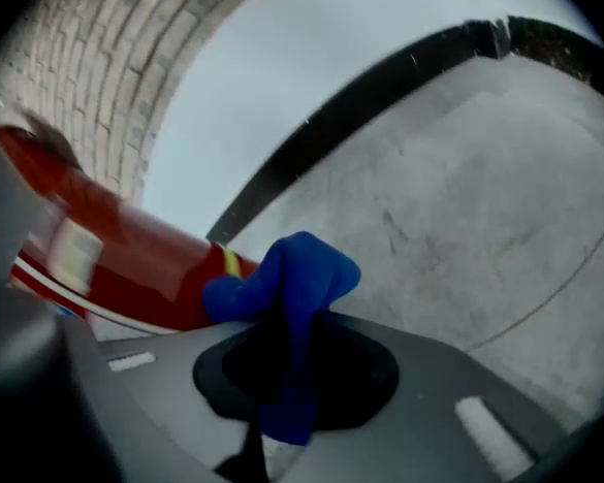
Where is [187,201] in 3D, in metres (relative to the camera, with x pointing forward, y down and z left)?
(0.393, -0.115, 0.340)

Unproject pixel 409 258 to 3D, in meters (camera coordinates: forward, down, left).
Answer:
(0.142, 0.018, -0.110)

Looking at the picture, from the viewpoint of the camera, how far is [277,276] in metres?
0.101

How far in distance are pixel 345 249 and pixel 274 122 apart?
283mm

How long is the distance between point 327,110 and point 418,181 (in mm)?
217

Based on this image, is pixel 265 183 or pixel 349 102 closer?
pixel 349 102

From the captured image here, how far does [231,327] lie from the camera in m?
0.071

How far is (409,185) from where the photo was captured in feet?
0.533

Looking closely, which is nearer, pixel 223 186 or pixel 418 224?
pixel 418 224

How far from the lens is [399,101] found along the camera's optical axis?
201 millimetres

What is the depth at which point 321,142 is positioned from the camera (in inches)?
11.33

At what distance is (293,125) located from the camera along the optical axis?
26.6 cm

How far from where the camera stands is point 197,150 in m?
0.296

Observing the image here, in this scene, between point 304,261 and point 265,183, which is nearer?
point 304,261

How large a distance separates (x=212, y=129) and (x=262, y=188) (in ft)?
0.601

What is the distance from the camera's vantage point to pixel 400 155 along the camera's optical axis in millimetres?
180

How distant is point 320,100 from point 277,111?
0.087 m

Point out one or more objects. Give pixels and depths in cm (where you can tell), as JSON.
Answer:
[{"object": "blue cloth", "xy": [298, 270], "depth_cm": 9.9}, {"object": "pale label", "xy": [75, 256]}]
